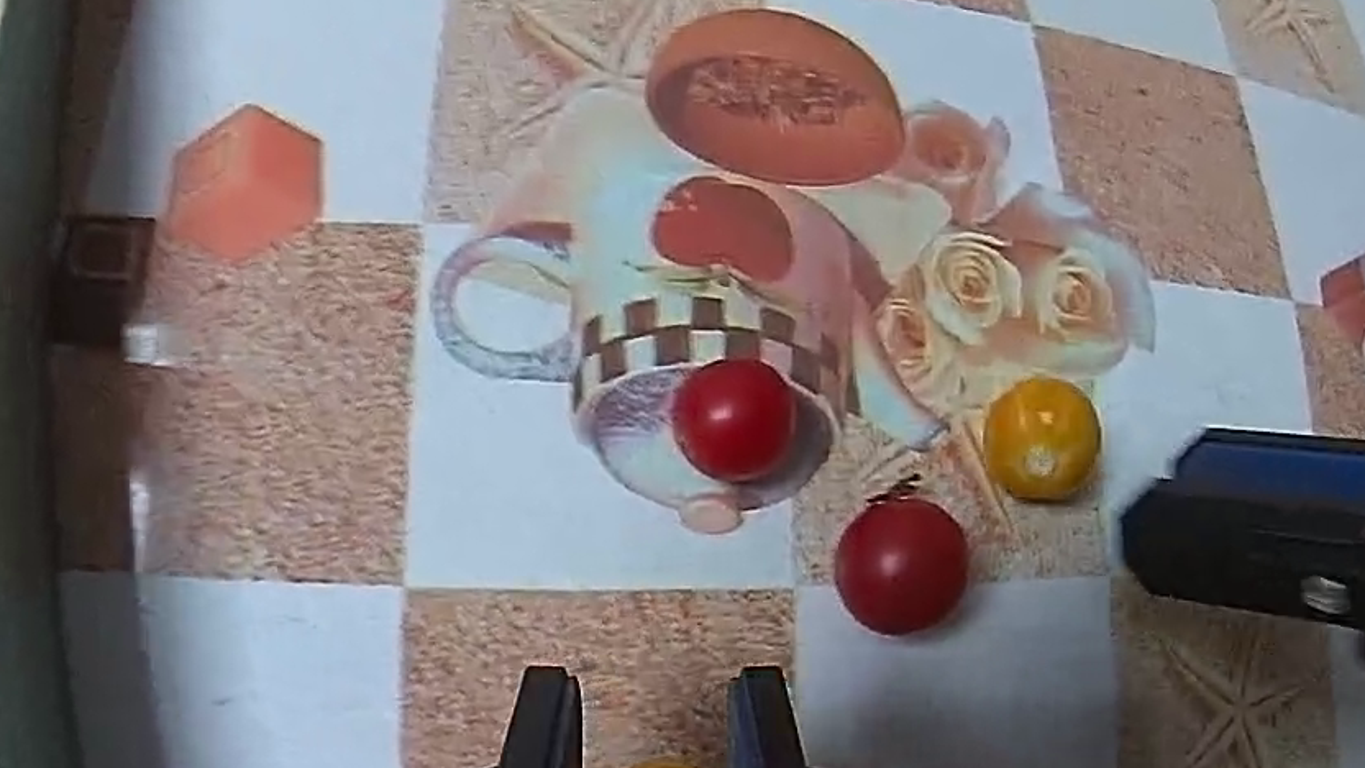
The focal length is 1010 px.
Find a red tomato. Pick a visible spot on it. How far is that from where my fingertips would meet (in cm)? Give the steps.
Where the fingertips would meet: at (653, 700), depth ~ 13.1 cm
Red tomato: at (904, 563), depth ~ 15.8 cm
Forward = object depth - fingertip depth = 15.8 - 13.1 = 2.7 cm
Right of the fingertips ~ 4.0 cm
Down from the fingertips ~ -1.5 cm
Distance = sqrt(forward**2 + right**2 + down**2) = sqrt(2.7**2 + 4.0**2 + (-1.5)**2) = 5.1 cm
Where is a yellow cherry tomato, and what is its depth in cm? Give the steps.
Location: (1040, 437)
Edge pixels: (1043, 376), (1043, 501)
Size in the image = 501 - 376 = 125 px
Actual size ~ 2.3 cm
Depth = focal length * actual size / size in the image = 1010 * 2.3 / 125 = 18.6 cm
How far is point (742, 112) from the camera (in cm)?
19.2
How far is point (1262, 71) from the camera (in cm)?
22.7
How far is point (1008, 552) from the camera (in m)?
0.18
